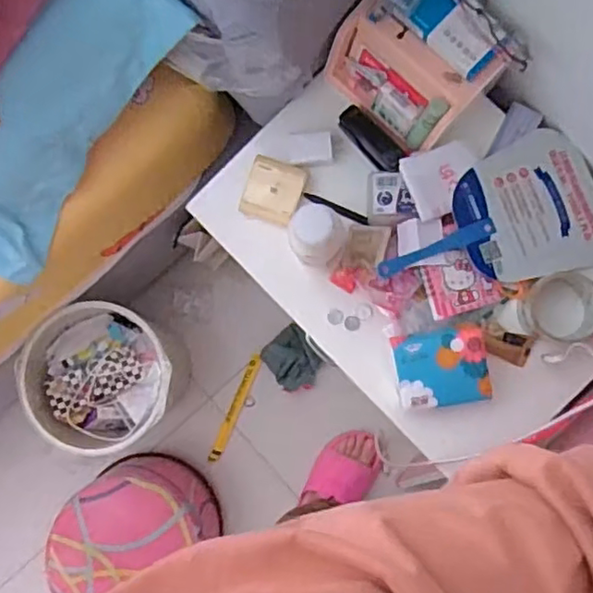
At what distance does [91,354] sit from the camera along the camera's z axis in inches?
42.93

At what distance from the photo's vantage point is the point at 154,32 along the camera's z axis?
65.7 cm

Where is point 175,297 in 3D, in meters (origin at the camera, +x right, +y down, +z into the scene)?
(-0.258, 0.003, 1.304)

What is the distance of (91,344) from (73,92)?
0.52 metres

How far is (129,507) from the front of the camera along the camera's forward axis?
3.423 feet

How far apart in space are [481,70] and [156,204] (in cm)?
53.9

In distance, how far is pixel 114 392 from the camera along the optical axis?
42.56 inches

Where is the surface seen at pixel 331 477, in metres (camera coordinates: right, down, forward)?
(0.069, 0.361, 1.229)

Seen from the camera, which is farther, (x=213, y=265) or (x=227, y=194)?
(x=213, y=265)

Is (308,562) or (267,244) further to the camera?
(267,244)

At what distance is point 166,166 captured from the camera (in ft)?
3.08

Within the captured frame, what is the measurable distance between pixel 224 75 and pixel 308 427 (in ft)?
2.49

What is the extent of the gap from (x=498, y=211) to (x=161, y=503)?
2.409 feet

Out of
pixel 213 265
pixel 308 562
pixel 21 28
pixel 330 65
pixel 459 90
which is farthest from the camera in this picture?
pixel 213 265

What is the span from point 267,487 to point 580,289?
76.4 centimetres

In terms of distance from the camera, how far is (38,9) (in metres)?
0.63

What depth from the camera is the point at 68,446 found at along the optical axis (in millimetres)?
1055

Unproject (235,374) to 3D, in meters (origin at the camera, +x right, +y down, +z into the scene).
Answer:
(-0.127, 0.161, 1.269)

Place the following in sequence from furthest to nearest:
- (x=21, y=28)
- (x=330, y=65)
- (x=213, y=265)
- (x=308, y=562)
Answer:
(x=213, y=265) → (x=330, y=65) → (x=21, y=28) → (x=308, y=562)

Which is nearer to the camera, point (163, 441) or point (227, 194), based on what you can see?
point (227, 194)

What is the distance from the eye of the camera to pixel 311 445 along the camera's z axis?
4.090 feet

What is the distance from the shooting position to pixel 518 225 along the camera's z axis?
0.75 m

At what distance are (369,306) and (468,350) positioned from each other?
0.441 feet
